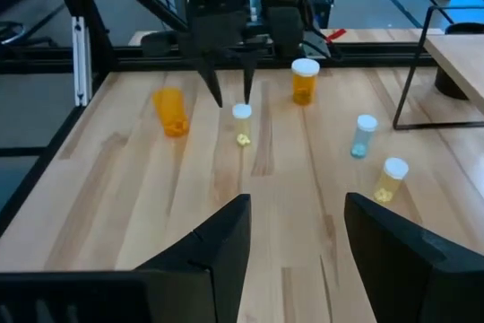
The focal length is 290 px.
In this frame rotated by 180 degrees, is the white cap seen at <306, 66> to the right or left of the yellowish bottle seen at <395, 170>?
right

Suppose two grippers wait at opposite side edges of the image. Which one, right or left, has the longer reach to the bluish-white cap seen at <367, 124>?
left

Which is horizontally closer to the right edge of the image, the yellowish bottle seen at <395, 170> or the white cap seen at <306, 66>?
the yellowish bottle

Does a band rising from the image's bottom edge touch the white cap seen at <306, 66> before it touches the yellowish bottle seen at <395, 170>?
no

